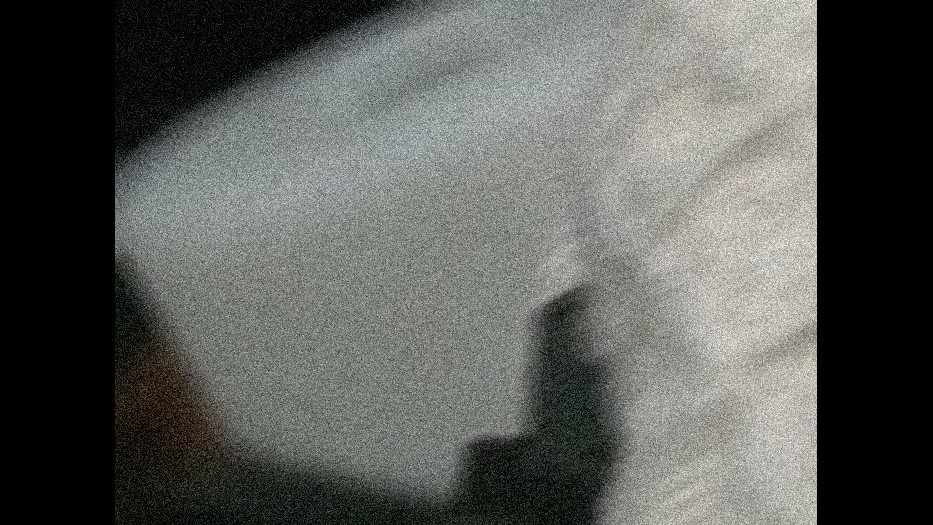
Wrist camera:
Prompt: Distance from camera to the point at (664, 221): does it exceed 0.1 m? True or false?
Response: False

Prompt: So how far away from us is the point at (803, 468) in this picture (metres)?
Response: Maybe 0.061 m.

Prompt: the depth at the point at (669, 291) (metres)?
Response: About 0.069 m.

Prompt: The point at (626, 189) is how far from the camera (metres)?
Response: The point at (626, 189) sits about 0.076 m away.

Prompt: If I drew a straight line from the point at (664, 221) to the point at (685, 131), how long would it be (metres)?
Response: It's about 0.006 m.

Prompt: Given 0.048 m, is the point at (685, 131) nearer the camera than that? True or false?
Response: False

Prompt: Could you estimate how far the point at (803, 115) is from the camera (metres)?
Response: Close to 0.069 m.

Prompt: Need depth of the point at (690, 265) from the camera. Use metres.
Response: 0.069 m.

